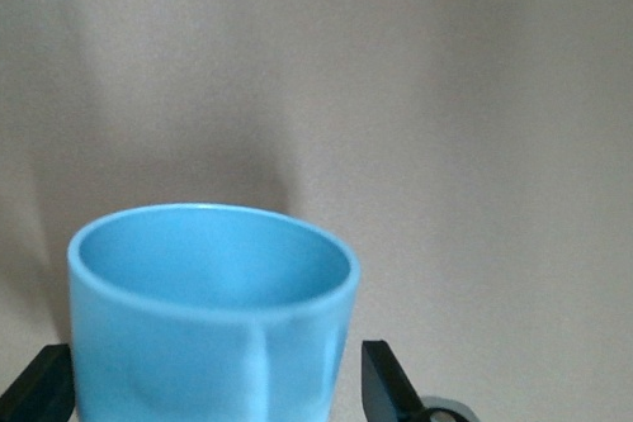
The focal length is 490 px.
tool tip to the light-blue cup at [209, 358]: 5.7 centimeters
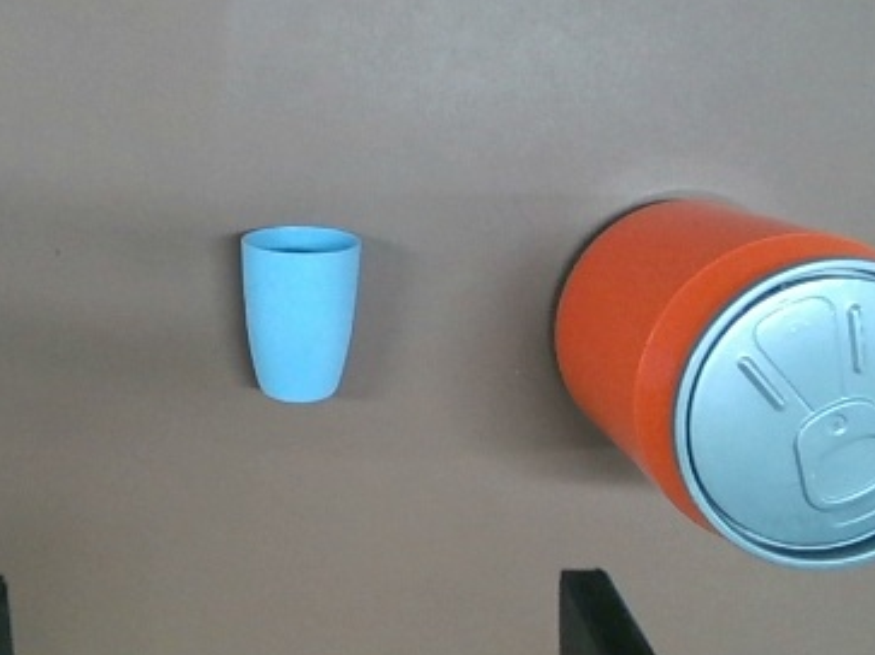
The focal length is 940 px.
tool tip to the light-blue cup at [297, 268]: 42.8 centimeters
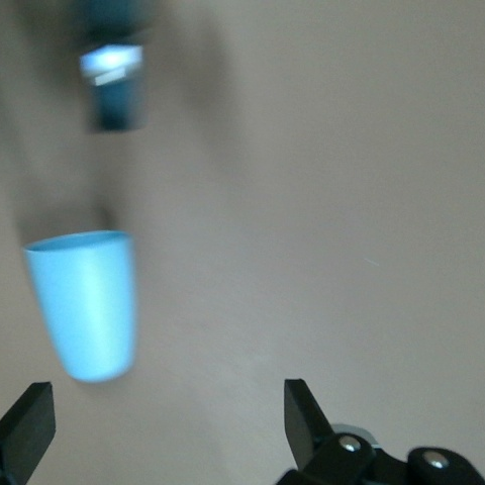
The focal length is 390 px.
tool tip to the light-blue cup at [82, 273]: 12.9 centimeters
